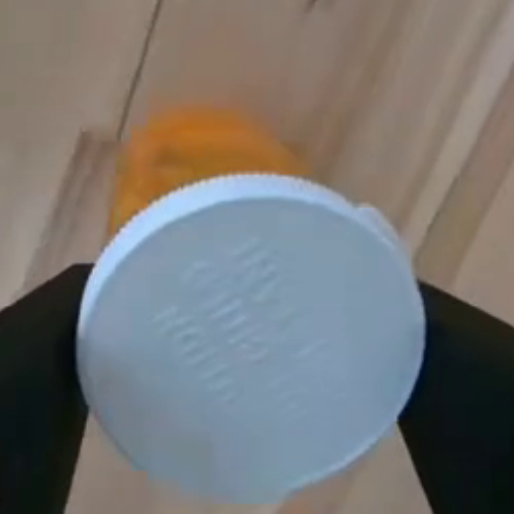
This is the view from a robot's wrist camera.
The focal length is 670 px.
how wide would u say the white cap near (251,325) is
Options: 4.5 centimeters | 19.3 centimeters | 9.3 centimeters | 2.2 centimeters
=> 4.5 centimeters
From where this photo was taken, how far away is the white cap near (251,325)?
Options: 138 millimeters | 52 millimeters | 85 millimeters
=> 85 millimeters
